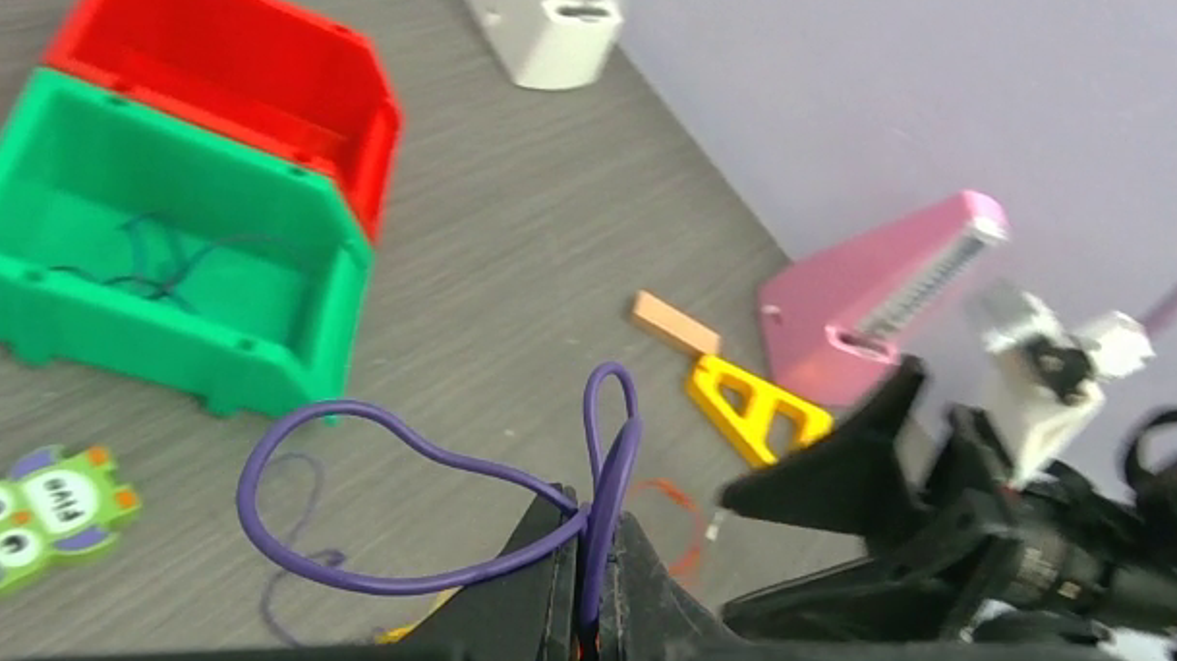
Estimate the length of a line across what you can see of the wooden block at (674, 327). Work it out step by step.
Real size ≈ 7.9 cm
Edge pixels: (633, 303), (718, 353)
Apparent size = √((718 - 633)² + (353 - 303)²) = 99 px
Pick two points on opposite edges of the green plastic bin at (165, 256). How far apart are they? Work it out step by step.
Real size ≈ 13.2 cm
Edge pixels: (118, 372), (212, 133)
Apparent size = √((212 - 118)² + (372 - 133)²) = 257 px
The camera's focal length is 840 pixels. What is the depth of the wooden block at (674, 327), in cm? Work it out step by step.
Depth = focal length · real size / apparent size = 840 · 7.9 / 99 = 67.0 cm
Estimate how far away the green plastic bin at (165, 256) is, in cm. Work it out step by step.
Depth = focal length · real size / apparent size = 840 · 13.2 / 257 = 43.1 cm
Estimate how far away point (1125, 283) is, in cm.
67.0
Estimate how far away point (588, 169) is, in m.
0.692
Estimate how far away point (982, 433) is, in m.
0.354
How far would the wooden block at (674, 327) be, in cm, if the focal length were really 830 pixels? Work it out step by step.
Depth = focal length · real size / apparent size = 830 · 7.9 / 99 = 66.2 cm
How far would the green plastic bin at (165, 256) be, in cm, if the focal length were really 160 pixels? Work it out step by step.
Depth = focal length · real size / apparent size = 160 · 13.2 / 257 = 8.2 cm
